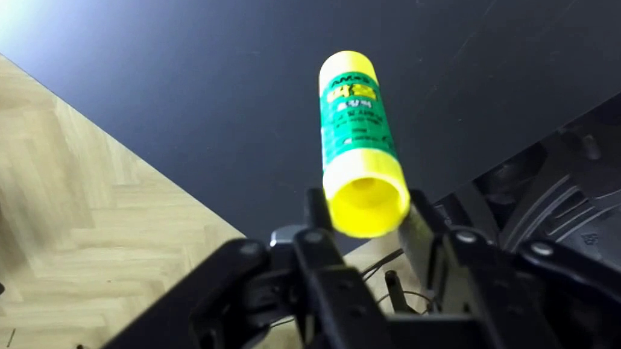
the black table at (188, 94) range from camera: 40 cm
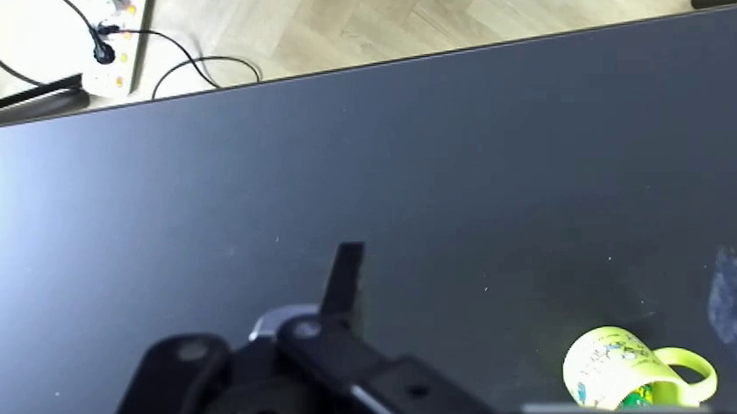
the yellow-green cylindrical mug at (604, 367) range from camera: 55 cm
